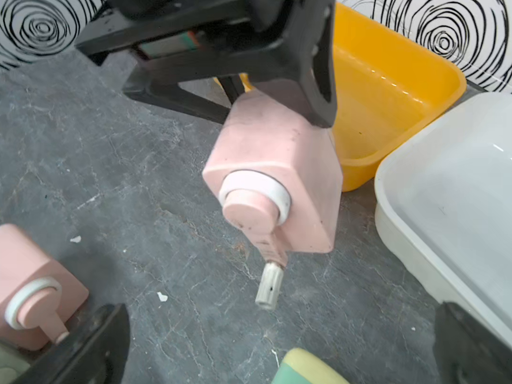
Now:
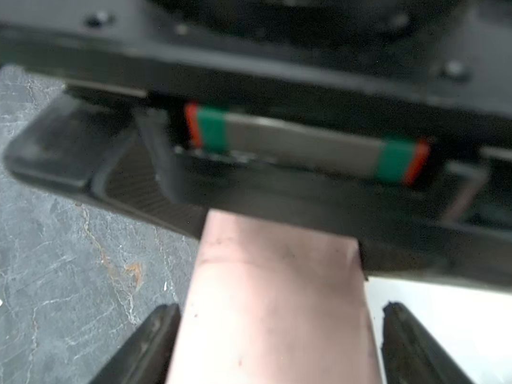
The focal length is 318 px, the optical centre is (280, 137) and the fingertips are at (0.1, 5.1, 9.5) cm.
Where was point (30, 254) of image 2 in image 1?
[170, 263]
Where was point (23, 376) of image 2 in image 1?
[199, 332]
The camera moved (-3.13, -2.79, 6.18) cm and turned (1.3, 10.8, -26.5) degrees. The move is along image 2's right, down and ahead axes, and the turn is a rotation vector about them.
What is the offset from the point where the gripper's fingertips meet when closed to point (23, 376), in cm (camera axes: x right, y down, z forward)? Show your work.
Match in image 1: (199, 332)
Lens distortion: small
Without the rotation = (199, 332) rotated by (-1.3, -10.8, 26.5) degrees = (39, 284)
Shift in y = 284 − 376 = -92 px
Pixels from centre = 284 − 137 = 147 px
Depth = (focal length × move down − pixels from centre × move ahead) / shift = (318 × (-2.79) − 147 × 6.18) / (-92) = (-887.22 − 908.46) / (-92) = -1795.68 / (-92) = 19.5 cm
Right of the camera ≈ -15.7 cm
Down from the camera ≈ 13.7 cm
From the fingertips = (right, down, depth) − fingertips = (-15.7, 13.7, 19.5) − (0.1, 5.1, 9.5) = (-15.8, 8.6, 10.0) cm
If I closed now, would that point be between the fingertips? no
